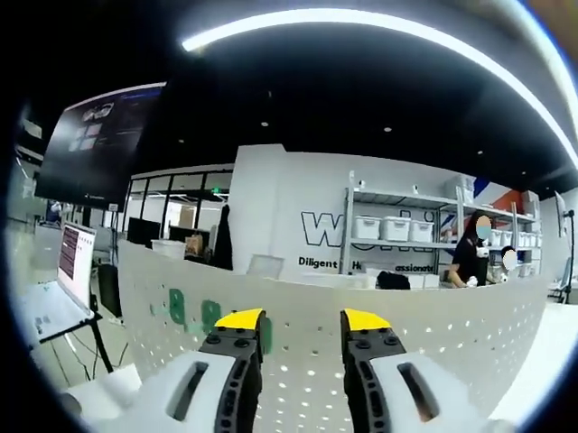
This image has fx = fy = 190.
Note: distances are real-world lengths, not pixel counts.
Euclidean pixel (x=314, y=260)–pixel (x=278, y=163)	1.54 m.
pixel (x=172, y=87) distance from pixel (x=232, y=228)	2.26 m.
farther target (pixel (x=355, y=222), pixel (x=278, y=163))	Pixel (x=278, y=163).
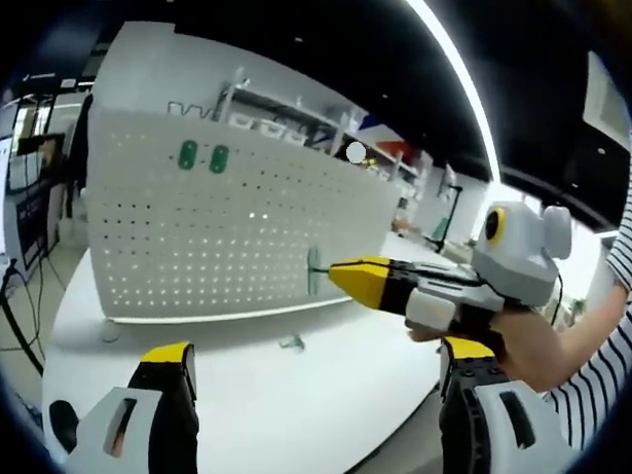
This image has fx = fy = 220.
Euclidean pixel (x=215, y=289)–pixel (x=336, y=104)	3.61 m.
pixel (x=442, y=283) distance from pixel (x=375, y=252)	0.52 m.
farther target (pixel (x=336, y=104), pixel (x=294, y=255))	Pixel (x=336, y=104).
